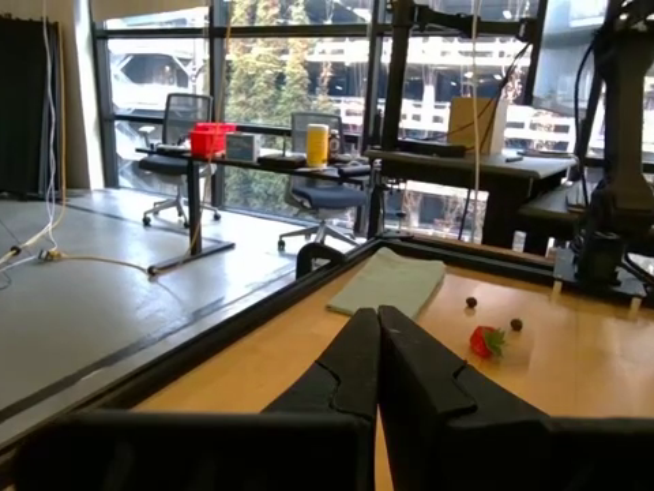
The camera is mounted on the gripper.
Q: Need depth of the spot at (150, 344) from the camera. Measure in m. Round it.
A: 1.74 meters
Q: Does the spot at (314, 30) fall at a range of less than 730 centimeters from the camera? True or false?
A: true
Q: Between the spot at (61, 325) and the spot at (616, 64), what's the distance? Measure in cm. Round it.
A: 204 centimeters
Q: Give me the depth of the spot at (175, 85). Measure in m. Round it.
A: 3.62 meters
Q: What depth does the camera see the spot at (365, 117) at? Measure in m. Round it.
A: 3.14 meters
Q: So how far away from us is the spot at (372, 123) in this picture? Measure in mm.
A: 3143 millimeters
